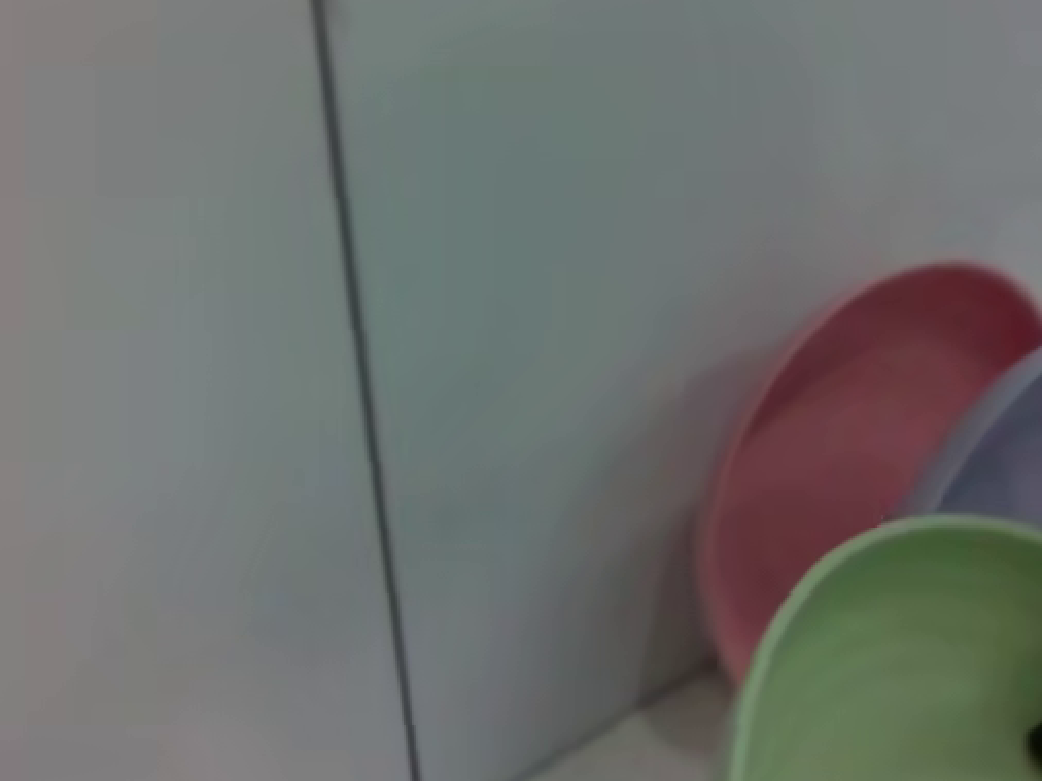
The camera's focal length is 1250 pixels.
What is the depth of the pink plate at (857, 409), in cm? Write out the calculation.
Physical span ~ 17.0 cm
Edge pixels: (700, 584), (987, 268)
Span in the image = sqrt((987 - 700)**2 + (584 - 268)**2) = 427 px
Depth = focal length * physical span / span in the image = 1250 * 17.0 / 427 = 49.8 cm
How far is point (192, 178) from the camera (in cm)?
36.1
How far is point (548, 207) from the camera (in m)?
0.438
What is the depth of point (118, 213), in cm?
35.2
